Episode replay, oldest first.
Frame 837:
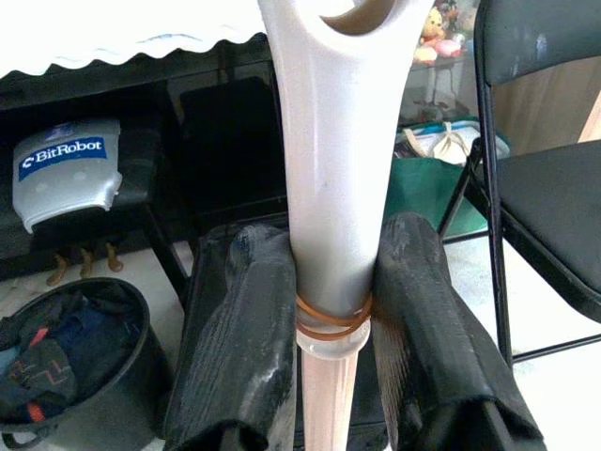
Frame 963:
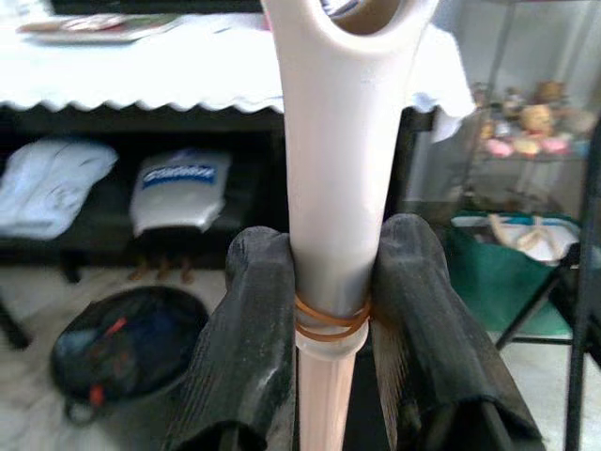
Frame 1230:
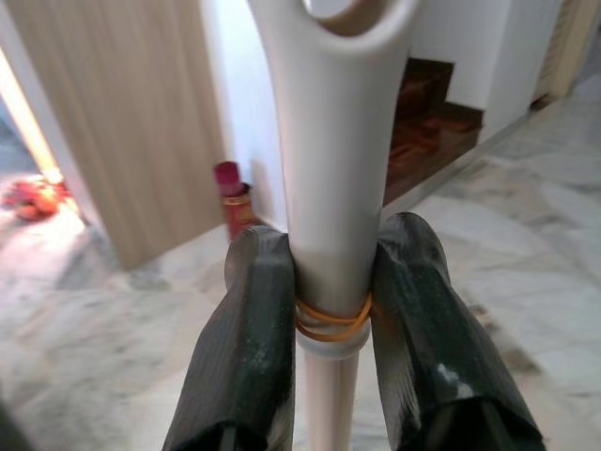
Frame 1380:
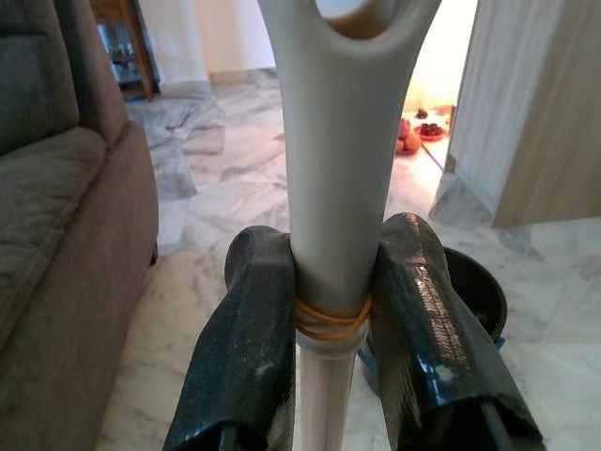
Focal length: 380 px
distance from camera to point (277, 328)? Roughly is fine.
6 cm

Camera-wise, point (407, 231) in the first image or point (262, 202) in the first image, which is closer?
point (407, 231) in the first image

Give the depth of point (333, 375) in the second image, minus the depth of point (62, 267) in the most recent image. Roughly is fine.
-50 cm

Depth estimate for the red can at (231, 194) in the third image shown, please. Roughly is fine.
113 cm

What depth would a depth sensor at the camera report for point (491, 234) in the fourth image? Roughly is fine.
125 cm

